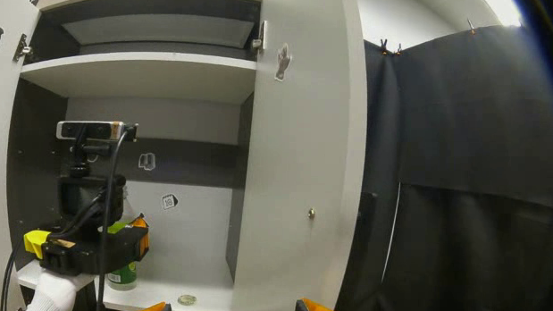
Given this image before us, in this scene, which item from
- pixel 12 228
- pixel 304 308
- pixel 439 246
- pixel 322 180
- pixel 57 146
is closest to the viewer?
pixel 304 308

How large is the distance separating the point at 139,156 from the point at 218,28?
1.310 feet

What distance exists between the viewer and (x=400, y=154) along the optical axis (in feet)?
3.837

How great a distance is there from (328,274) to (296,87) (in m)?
0.198

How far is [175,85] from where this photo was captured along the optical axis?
500 millimetres

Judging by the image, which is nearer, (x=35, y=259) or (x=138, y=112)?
(x=35, y=259)

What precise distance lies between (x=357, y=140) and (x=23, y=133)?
0.557 meters

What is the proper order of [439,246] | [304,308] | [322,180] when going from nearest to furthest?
1. [304,308]
2. [322,180]
3. [439,246]

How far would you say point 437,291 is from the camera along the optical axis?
0.785 m

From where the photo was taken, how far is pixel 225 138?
641 mm

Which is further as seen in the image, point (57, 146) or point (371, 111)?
point (371, 111)

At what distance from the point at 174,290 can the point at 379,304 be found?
3.488ft

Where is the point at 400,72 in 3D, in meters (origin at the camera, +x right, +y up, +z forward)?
(0.650, 0.518, 1.188)

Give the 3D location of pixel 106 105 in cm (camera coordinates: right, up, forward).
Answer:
(-39.4, 16.5, 55.2)

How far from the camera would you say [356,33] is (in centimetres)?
18.2

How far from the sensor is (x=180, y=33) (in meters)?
0.569

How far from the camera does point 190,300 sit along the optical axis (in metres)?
0.372

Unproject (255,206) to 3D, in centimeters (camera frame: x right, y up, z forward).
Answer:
(-2.7, -7.6, 35.0)

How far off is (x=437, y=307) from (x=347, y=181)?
3.421 feet

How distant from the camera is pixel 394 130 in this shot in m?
1.180

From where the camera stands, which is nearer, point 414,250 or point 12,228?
point 12,228

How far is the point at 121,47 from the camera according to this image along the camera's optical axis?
0.585 metres

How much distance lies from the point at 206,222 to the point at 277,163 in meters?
0.402
